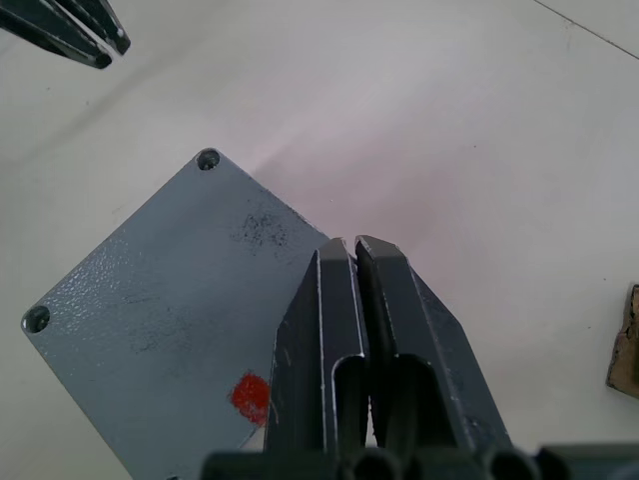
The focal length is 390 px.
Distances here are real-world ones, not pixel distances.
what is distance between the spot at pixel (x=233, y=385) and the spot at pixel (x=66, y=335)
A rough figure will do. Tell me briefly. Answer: Best guess: 5 cm.
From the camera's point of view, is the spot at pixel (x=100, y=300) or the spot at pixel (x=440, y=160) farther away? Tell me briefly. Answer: The spot at pixel (x=440, y=160), I'd say.
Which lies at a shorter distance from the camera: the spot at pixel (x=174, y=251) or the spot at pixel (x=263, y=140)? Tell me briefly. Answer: The closer one is the spot at pixel (x=174, y=251).
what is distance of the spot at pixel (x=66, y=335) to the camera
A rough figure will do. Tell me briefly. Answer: That's 11 cm.
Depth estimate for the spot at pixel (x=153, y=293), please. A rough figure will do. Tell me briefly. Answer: Depth: 11 cm.
